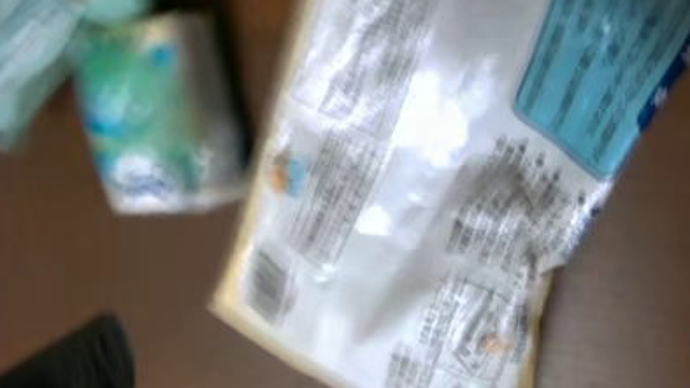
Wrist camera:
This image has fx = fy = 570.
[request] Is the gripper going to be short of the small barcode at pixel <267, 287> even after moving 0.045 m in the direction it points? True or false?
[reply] True
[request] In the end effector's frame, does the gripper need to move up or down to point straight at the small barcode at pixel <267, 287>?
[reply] To aim directly at the small barcode at pixel <267, 287>, the end effector must shift, in its own frame, down.
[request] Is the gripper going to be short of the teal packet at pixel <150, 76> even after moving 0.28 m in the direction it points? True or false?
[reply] False
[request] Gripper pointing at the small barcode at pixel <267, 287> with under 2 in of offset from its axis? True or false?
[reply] False
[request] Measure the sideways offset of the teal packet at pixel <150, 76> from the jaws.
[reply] I need to move sideways to line up with the teal packet at pixel <150, 76>, and the move is 3.5 in to the left.
